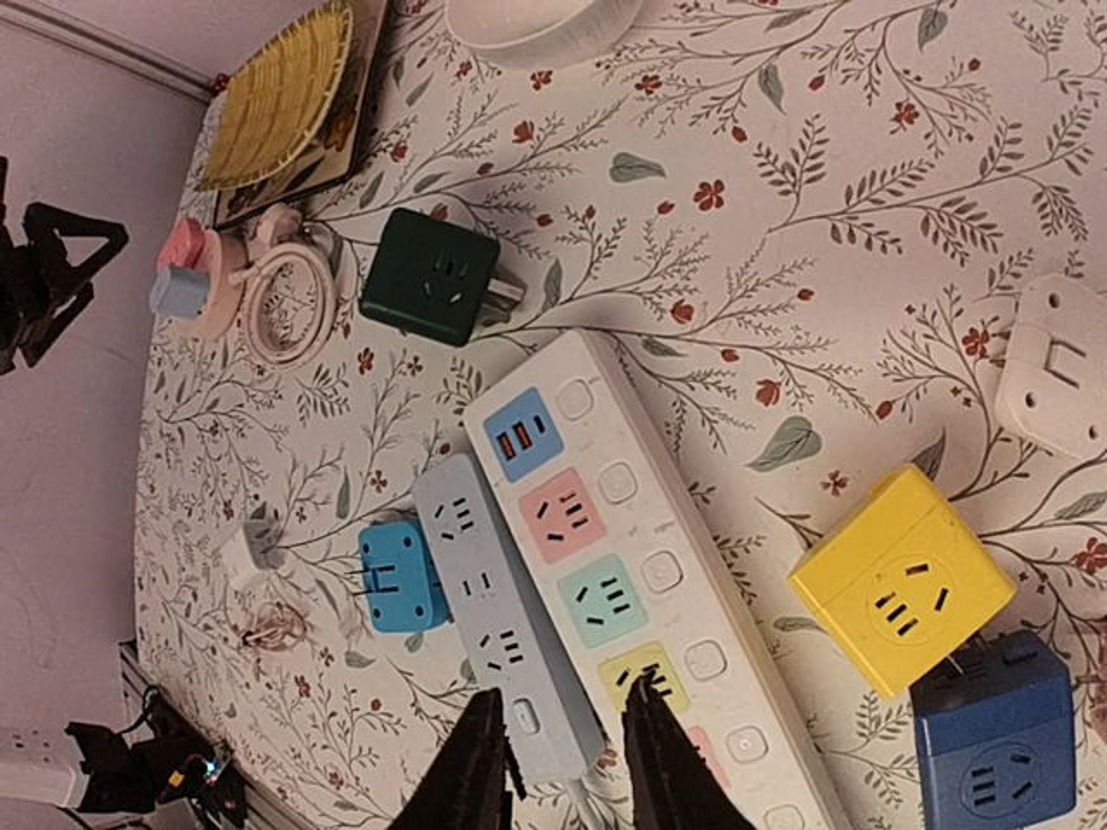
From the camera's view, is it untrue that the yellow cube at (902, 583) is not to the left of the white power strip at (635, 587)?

No.

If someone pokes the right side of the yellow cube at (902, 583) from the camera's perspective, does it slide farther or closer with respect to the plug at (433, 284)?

Closer.

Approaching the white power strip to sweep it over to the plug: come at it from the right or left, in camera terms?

Right.

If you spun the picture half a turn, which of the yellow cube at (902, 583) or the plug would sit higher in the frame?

The yellow cube.

